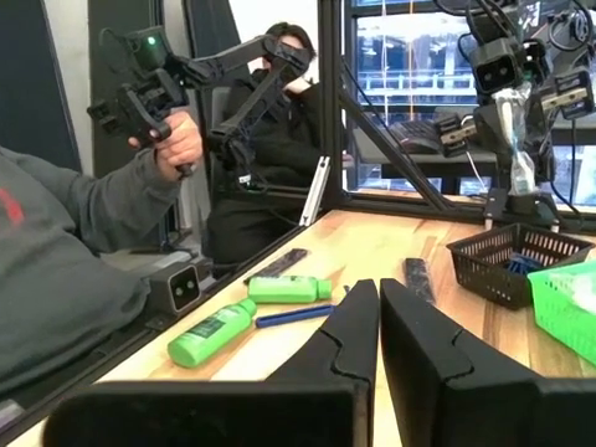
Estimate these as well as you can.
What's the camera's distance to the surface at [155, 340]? ~427 millimeters.
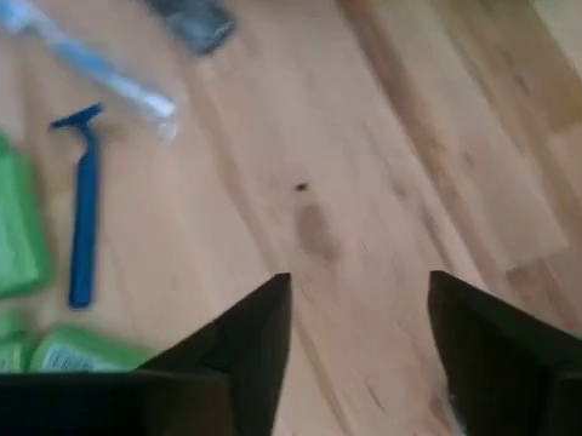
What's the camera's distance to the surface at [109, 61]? ~252 millimeters.
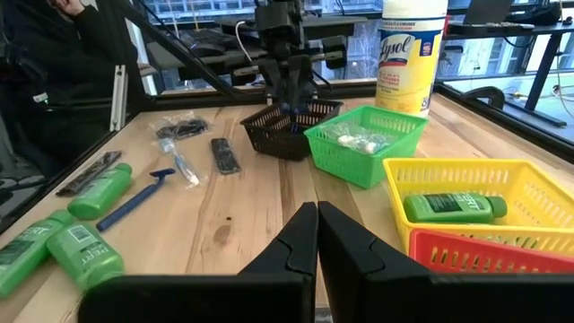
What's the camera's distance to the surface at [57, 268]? ~276 millimeters.
